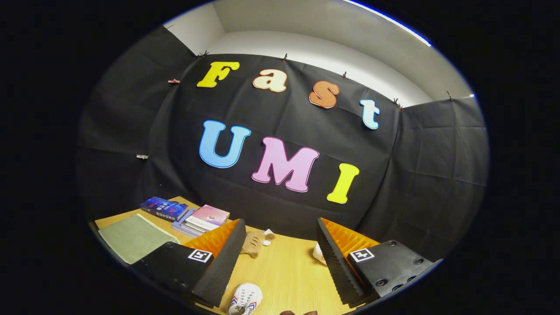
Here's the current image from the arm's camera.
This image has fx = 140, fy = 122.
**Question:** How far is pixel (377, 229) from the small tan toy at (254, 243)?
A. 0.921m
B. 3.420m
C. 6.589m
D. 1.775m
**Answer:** A.

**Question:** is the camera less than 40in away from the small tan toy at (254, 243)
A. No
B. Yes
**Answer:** B.

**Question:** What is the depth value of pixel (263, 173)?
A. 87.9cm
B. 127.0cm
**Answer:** A.

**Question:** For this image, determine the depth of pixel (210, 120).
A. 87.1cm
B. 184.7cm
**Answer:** A.

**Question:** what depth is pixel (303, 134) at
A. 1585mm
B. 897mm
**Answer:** B.

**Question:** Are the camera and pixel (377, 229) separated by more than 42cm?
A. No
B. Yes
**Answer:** B.

